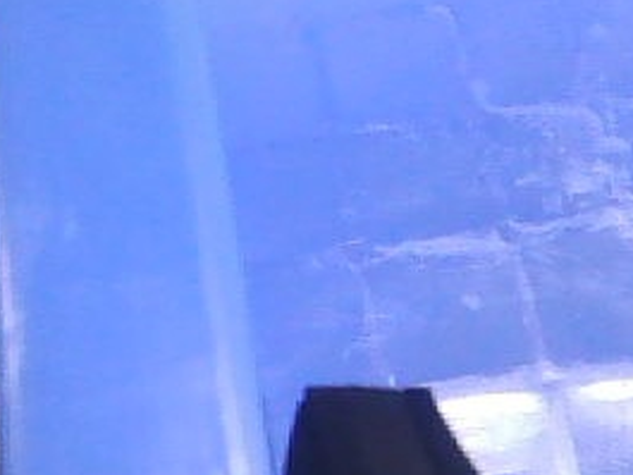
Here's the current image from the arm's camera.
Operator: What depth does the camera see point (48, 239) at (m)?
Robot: 0.098 m.
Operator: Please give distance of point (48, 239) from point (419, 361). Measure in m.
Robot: 0.187 m.
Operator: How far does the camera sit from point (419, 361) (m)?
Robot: 0.278 m.
